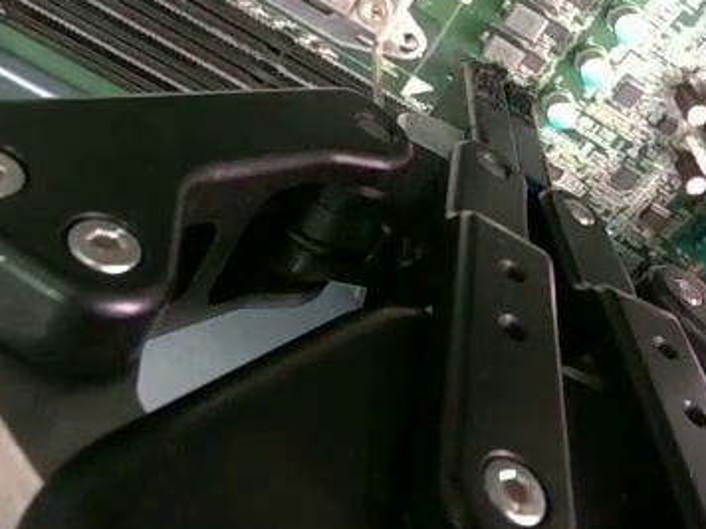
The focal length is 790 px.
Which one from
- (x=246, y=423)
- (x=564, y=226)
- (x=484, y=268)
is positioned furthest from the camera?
(x=564, y=226)

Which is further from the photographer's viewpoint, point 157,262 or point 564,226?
point 564,226

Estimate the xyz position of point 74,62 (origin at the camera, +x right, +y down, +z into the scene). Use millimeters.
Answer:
(-77, -56, 223)

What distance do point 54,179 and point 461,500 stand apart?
50 millimetres

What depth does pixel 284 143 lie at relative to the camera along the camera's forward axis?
0.342ft

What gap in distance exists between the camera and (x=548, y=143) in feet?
0.725

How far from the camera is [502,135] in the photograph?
0.143 m

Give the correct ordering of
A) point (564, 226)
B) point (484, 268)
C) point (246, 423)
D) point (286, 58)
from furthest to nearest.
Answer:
point (286, 58)
point (564, 226)
point (484, 268)
point (246, 423)

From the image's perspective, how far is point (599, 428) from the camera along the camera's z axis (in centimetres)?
9.1

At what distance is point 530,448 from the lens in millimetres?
73

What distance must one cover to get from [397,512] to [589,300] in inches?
1.91

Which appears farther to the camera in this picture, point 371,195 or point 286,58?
point 286,58

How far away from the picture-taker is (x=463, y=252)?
98 millimetres

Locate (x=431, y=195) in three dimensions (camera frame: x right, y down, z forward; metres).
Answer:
(0.012, -0.011, 0.122)

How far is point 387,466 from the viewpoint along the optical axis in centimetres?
7.4

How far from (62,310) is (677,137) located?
189 millimetres

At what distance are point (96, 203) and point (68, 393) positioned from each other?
19 millimetres

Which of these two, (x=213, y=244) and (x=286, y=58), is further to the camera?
(x=286, y=58)

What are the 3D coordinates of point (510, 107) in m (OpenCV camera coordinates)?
(0.032, -0.031, 0.155)

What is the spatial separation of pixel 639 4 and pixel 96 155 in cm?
15.7

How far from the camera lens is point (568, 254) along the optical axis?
4.62 inches

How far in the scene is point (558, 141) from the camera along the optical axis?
0.721 feet

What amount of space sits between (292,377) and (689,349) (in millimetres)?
55
